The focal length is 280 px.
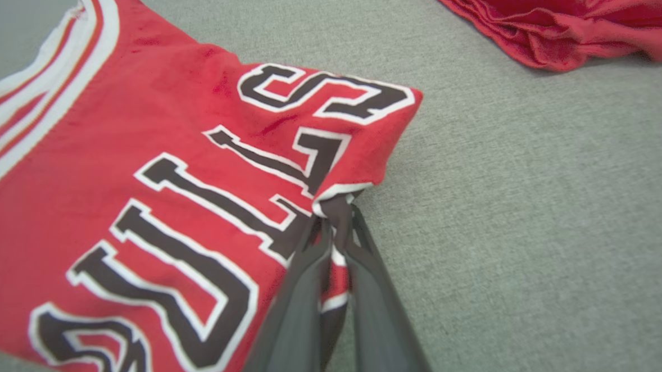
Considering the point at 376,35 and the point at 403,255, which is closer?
the point at 403,255

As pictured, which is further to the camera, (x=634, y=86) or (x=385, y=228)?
(x=634, y=86)

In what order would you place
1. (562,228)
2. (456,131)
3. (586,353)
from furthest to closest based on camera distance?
1. (456,131)
2. (562,228)
3. (586,353)

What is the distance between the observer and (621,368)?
3.28 inches

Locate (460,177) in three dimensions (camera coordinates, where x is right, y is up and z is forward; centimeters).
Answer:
(5.6, 0.4, 12.1)

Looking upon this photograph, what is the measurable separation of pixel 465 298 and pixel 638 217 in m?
0.08

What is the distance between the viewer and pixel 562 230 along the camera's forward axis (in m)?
0.11

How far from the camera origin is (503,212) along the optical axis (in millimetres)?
111

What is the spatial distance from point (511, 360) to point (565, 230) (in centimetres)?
5.5

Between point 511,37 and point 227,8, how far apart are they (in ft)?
0.67

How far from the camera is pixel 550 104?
0.464 ft

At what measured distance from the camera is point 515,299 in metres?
0.10

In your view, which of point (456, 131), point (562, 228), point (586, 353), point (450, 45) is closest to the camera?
point (586, 353)

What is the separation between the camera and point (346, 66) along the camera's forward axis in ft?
0.54

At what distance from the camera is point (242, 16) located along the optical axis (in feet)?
0.68

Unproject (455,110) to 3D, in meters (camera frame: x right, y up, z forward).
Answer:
(0.063, 0.038, 0.142)

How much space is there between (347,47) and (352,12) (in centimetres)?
4.3

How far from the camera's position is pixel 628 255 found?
3.97 inches

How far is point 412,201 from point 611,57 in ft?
0.53

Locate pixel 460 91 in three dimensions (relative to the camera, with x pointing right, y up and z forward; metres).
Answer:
(0.070, 0.051, 0.150)

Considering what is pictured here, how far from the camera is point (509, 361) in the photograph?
3.44 inches

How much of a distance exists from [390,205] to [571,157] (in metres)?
0.09

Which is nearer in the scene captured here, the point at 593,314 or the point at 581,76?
the point at 593,314
